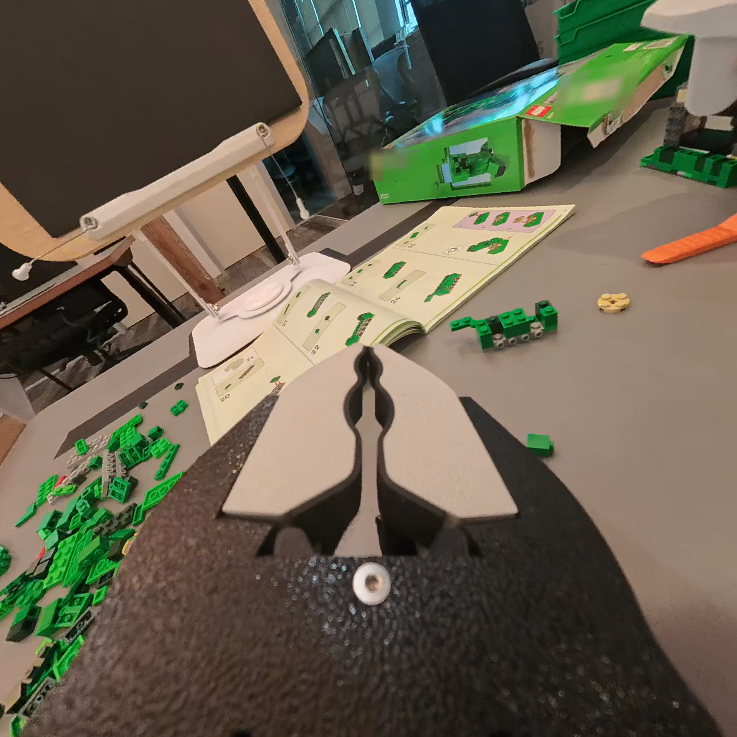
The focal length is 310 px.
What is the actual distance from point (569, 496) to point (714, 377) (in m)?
0.147

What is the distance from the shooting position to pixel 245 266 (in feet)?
10.702

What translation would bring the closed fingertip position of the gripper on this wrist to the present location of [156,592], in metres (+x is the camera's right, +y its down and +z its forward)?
(-0.036, 0.046, -0.092)

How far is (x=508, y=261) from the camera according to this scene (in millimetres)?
276

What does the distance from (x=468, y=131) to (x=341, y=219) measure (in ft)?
9.922

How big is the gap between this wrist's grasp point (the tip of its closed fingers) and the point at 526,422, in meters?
0.096

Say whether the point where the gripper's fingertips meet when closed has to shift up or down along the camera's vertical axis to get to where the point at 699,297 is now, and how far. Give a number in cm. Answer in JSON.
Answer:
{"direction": "up", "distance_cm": 3.3}

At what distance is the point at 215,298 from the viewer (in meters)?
2.296

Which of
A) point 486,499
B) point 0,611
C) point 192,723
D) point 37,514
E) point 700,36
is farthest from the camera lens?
point 37,514

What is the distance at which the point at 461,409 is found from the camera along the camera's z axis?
91 mm

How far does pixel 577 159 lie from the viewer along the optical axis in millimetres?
373

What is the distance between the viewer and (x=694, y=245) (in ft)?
0.661

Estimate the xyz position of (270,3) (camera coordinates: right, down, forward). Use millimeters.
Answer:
(-912, -3382, 2863)

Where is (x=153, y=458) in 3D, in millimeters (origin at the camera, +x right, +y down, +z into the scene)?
(-192, 80, 276)

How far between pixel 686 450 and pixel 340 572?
16.1cm

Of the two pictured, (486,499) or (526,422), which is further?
(526,422)

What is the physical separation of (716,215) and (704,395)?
172mm

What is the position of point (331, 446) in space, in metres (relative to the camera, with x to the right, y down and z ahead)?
(-0.009, 0.020, 0.079)

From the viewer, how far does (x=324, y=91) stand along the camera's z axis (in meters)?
3.306

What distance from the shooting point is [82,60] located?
275 millimetres

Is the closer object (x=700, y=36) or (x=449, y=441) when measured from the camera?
(x=449, y=441)

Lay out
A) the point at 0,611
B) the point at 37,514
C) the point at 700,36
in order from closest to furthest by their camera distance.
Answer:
the point at 700,36 < the point at 0,611 < the point at 37,514

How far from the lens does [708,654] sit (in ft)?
0.307

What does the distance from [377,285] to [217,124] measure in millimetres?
230

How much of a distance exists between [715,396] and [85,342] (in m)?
1.947

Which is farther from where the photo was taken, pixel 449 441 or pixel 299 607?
pixel 449 441

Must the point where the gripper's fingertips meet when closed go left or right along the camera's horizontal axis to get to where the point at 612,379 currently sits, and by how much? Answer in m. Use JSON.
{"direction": "right", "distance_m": 0.131}
